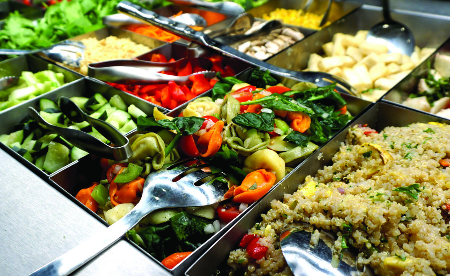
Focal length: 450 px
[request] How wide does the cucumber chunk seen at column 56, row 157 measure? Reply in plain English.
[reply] Approximately 2.8 cm.
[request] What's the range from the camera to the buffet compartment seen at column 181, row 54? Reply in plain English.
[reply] Maybe 73.9 cm.
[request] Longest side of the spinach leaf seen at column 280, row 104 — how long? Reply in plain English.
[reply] I'd put the spinach leaf seen at column 280, row 104 at 8.4 cm.
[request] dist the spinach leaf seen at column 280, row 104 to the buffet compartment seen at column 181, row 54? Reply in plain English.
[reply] It's about 26.5 cm.
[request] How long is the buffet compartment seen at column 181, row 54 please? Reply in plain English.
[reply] I make the buffet compartment seen at column 181, row 54 about 21.1 cm.
